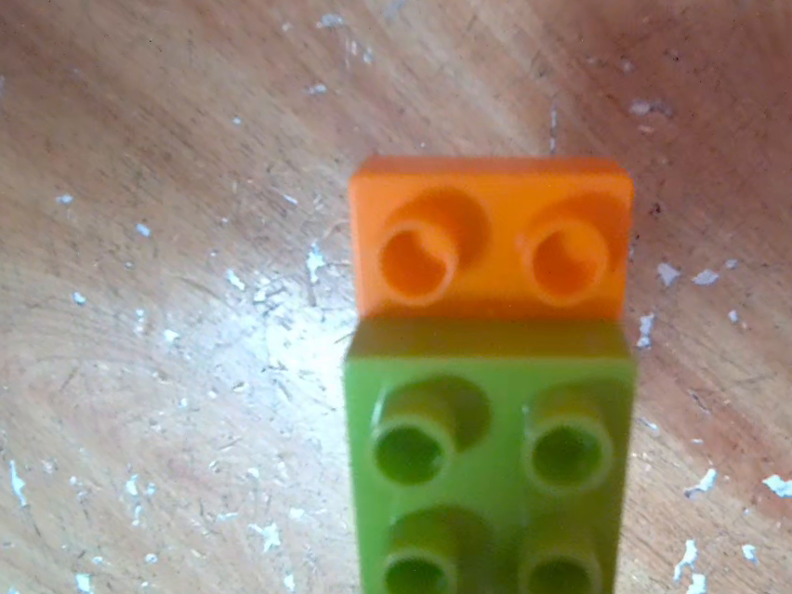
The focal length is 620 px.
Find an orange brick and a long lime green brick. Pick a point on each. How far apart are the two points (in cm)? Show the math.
Orange brick: pixel (480, 237), depth ≈ 7.2 cm
Long lime green brick: pixel (485, 408), depth ≈ 7.1 cm
Difference across the image ≈ 1.8 cm
Depth difference = 7.2 - 7.1 = 0.1 cm
Total distance = sqrt(difference across the image^2 + depth difference^2) = sqrt(1.8^2 + 0.1^2) = 1.8 cm
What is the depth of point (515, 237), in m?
0.07
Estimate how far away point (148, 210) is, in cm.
12.6
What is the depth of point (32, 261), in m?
0.13
